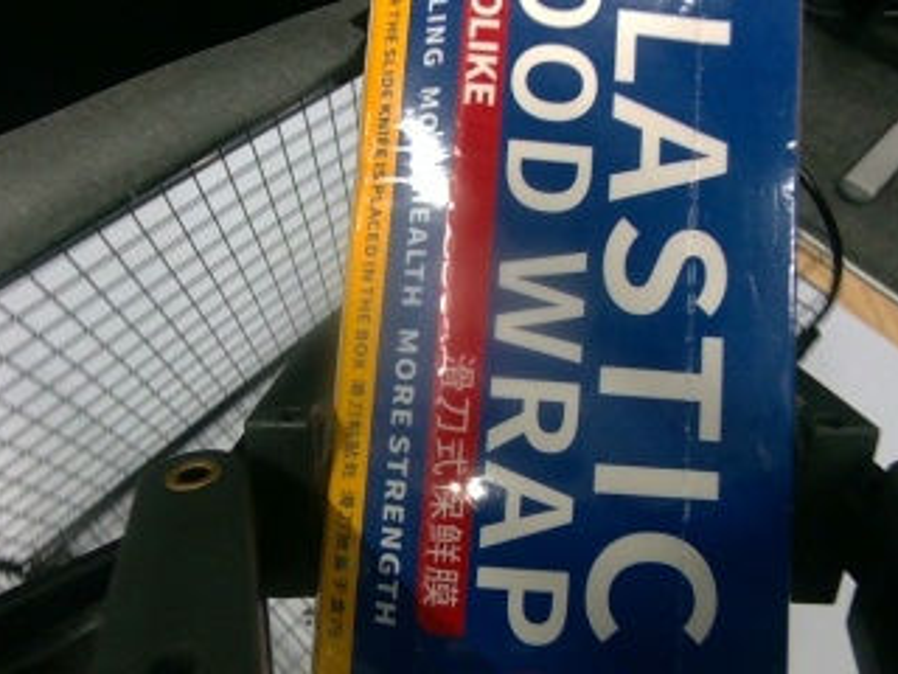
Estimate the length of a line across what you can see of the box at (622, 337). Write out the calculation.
Physical size ≈ 4.8 cm
Edges: (343, 333), (794, 340)
Apparent size = sqrt((794 - 343)^2 + (340 - 333)^2) = 451 px
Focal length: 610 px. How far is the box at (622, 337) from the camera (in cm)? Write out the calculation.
Depth = focal length * physical size / apparent size = 610 * 4.8 / 451 = 6.5 cm
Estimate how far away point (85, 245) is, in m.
0.38
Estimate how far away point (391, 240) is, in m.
0.07
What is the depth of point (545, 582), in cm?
6.2
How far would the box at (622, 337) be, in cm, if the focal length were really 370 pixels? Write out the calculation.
Depth = focal length * physical size / apparent size = 370 * 4.8 / 451 = 3.9 cm
